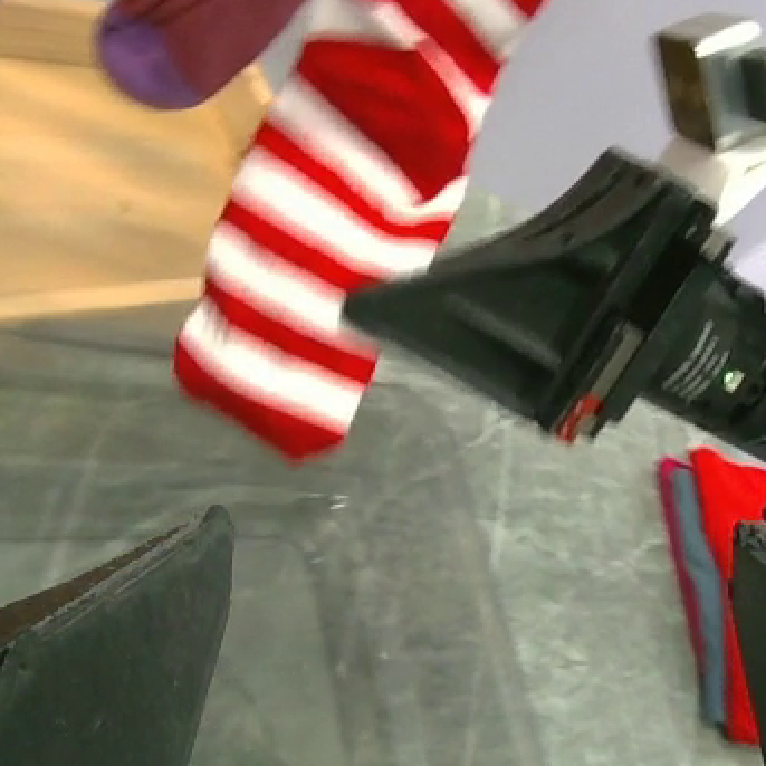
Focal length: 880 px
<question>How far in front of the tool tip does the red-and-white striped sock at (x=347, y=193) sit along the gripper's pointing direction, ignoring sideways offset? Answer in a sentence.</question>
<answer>Along where the gripper points, the separation between its tips and the red-and-white striped sock at (x=347, y=193) is 17.6 cm.</answer>
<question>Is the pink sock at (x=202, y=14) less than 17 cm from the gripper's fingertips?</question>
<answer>No</answer>
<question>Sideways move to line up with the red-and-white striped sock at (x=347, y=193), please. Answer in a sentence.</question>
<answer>The TCP must translate sideways to align with the red-and-white striped sock at (x=347, y=193), by 5.5 cm left.</answer>
